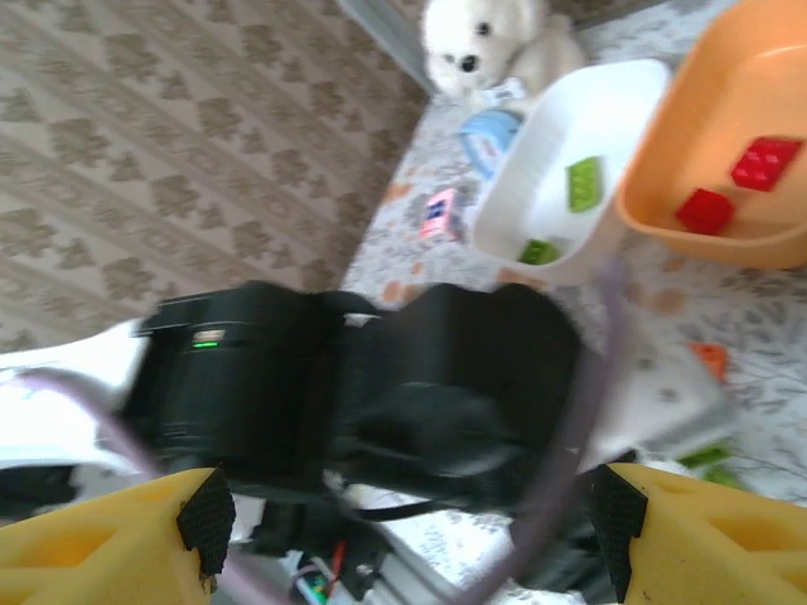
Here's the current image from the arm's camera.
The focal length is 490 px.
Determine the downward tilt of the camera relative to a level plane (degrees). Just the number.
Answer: 36
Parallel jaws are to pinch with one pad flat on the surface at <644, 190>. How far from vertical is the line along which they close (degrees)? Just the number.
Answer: 79
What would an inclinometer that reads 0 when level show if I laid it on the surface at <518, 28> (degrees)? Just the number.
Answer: 86
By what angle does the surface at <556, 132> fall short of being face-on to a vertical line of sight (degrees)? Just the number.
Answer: 79
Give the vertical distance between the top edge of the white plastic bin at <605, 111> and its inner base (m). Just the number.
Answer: 0.06
